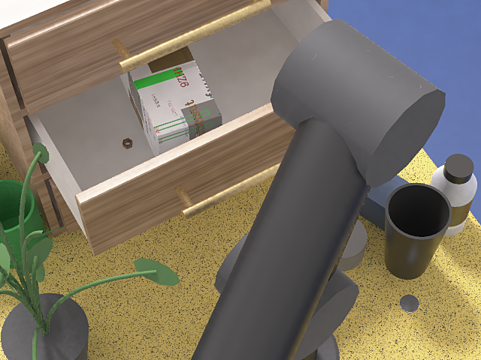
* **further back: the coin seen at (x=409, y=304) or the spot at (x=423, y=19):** The spot at (x=423, y=19)
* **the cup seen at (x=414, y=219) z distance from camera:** 41.6 in
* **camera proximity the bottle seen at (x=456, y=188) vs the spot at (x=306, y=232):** The spot at (x=306, y=232)
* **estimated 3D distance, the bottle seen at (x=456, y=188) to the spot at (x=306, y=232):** 15.7 in
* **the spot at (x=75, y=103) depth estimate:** 41.6 in
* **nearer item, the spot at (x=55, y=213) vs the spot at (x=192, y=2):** The spot at (x=192, y=2)
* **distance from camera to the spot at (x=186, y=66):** 38.9 in
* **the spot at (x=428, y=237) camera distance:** 38.5 in
